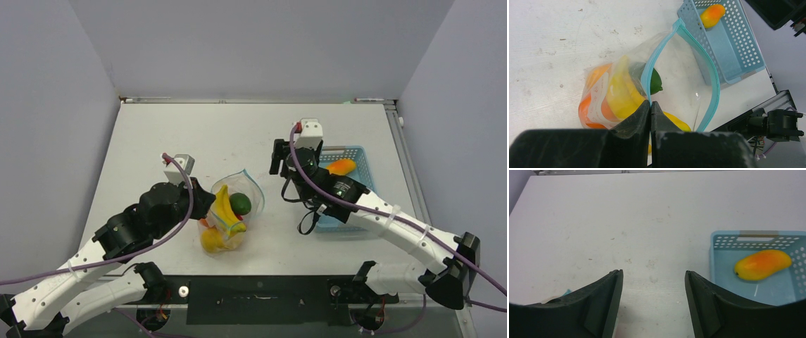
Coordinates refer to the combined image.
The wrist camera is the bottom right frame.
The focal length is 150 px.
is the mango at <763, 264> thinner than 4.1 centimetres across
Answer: no
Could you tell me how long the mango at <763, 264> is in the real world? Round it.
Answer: 12 centimetres
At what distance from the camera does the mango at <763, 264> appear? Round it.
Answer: 33 centimetres
